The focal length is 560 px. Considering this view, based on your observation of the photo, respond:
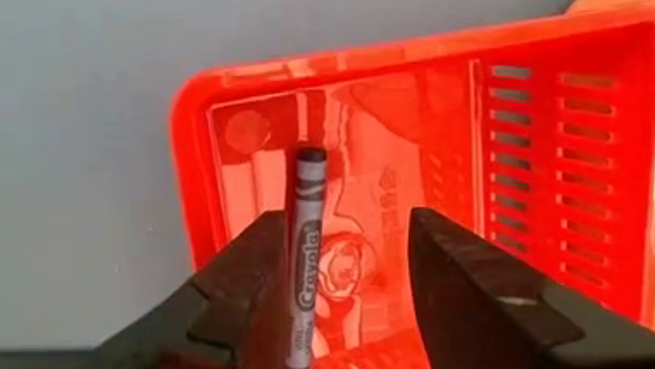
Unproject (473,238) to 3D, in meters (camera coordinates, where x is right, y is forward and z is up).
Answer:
(0.023, 0.093, -0.009)

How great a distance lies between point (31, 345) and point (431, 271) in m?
0.120

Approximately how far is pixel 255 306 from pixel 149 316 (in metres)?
0.013

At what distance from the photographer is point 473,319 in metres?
0.079

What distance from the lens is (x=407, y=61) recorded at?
0.106m

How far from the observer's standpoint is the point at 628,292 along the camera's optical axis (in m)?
0.155

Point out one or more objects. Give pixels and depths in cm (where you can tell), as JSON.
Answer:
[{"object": "grey crayon", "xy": [302, 280]}, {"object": "red tray", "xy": [554, 137], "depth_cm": 16.0}]

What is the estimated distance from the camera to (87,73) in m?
0.138

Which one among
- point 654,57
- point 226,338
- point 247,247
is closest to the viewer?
point 226,338

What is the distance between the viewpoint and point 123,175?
0.149m

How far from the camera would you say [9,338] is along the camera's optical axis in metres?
0.150

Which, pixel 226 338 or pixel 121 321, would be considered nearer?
pixel 226 338

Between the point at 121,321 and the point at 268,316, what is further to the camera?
the point at 121,321

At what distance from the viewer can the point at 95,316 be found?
0.157 metres

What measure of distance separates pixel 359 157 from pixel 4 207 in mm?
99

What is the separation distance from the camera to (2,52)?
13.0 centimetres

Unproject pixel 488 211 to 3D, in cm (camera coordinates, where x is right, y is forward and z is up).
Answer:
(5.3, 19.0, -0.9)

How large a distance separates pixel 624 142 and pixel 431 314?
0.269 feet
